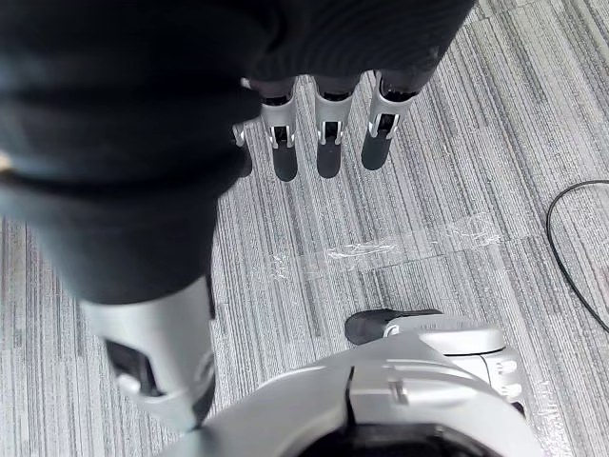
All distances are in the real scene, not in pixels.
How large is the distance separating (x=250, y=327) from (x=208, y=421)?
1.735ft

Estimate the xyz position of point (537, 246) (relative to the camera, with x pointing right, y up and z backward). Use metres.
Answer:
(0.427, -0.012, -0.505)

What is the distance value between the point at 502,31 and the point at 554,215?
0.386 metres

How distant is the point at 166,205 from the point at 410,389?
12.9cm

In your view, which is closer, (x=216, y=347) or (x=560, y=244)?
(x=560, y=244)

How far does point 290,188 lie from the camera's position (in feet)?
2.127

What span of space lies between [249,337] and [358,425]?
53.9cm

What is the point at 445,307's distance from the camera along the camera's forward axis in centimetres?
52.8

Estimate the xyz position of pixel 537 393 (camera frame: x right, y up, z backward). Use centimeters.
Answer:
(40.4, -25.7, -47.4)

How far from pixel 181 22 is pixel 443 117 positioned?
66.5cm

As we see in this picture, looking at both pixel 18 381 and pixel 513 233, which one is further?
pixel 18 381

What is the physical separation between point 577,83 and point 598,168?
17.0 cm

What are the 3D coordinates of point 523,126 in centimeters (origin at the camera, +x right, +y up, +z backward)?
(43.1, 21.3, -53.9)

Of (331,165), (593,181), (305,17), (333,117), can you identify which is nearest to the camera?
(305,17)

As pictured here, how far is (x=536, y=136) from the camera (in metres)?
0.530

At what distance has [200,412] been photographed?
0.076 m

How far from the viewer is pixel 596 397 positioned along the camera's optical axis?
44.9cm

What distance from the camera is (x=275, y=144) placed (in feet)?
0.504

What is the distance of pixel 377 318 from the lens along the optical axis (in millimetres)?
510

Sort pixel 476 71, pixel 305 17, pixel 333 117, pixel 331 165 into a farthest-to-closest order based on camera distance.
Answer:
1. pixel 476 71
2. pixel 331 165
3. pixel 333 117
4. pixel 305 17

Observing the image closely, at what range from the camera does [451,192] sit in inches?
21.85

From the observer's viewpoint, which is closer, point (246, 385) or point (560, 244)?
point (560, 244)

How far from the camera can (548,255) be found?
1.636 feet
